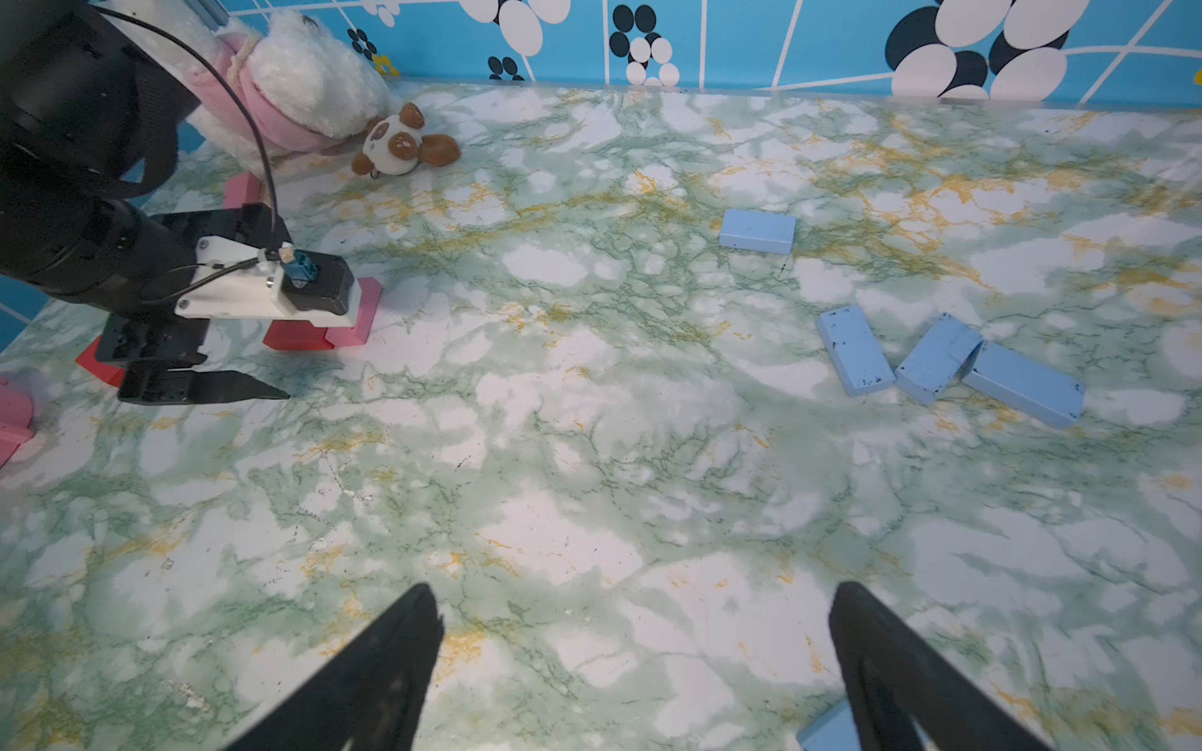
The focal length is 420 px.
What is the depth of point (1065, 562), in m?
0.24
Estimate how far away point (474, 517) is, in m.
0.29
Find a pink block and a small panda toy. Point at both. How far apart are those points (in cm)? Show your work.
Pink block: at (244, 189), depth ≈ 48.1 cm
Small panda toy: at (398, 147), depth ≈ 44.1 cm
Offset across the image ≈ 20.1 cm
Depth offset = 48.1 − 44.1 = 4.0 cm
Total distance = √(offset across the image² + depth offset²) = √(20.1² + 4.0²) = 20.5 cm
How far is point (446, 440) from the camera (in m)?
0.32
